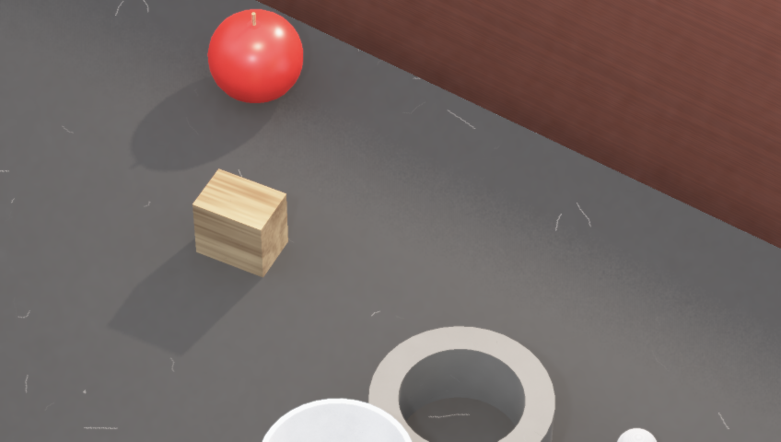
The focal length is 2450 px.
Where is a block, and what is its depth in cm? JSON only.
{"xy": [240, 223], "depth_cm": 155.5}
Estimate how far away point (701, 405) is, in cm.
151.7
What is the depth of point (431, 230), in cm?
161.3
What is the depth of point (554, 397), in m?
1.460
